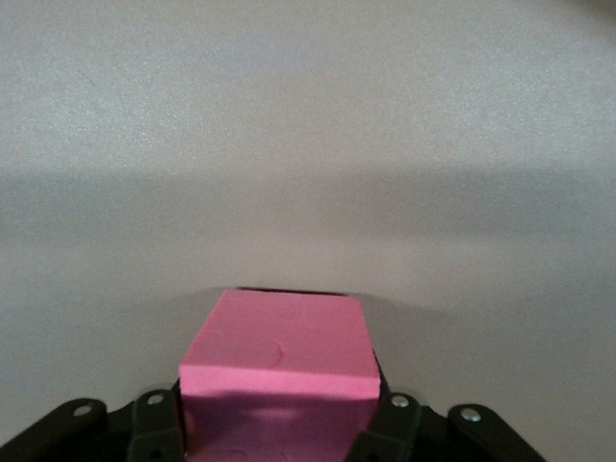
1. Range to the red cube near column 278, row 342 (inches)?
Roughly 5.1 in.
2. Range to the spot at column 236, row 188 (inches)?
Roughly 6.4 in.
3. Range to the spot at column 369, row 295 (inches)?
Roughly 6.8 in.
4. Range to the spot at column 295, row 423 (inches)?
Roughly 4.6 in.
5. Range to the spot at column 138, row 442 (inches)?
Roughly 3.4 in.
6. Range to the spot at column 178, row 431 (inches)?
Roughly 3.6 in.
